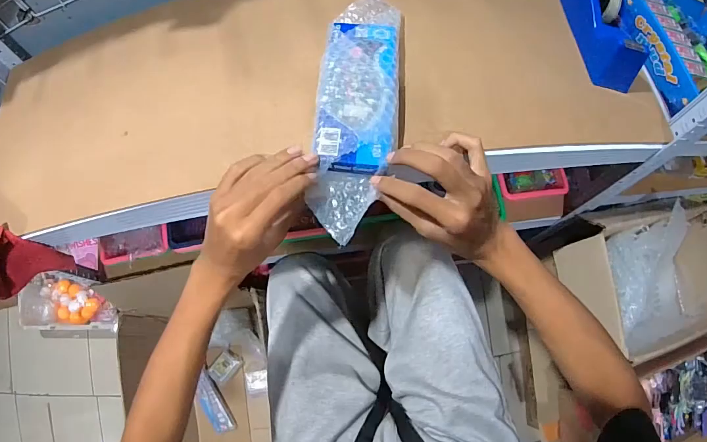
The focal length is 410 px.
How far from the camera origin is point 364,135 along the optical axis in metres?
0.355

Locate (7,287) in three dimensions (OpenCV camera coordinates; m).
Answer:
(-0.396, 0.065, 0.336)

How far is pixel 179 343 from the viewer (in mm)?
346

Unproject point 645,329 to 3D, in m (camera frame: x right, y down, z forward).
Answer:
(0.569, 0.183, 0.610)

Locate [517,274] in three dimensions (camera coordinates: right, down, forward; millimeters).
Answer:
(161, 48, 371)

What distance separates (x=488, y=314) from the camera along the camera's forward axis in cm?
105.0

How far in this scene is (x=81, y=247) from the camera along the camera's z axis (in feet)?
3.121

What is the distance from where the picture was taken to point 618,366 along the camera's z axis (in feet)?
1.000

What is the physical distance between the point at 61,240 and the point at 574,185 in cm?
79.9

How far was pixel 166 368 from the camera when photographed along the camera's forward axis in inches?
13.04

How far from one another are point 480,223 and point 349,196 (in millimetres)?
120

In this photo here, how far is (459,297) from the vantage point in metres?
0.529

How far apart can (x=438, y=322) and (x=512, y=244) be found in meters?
0.174

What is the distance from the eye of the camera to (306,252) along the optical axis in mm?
662

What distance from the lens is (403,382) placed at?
0.515 metres
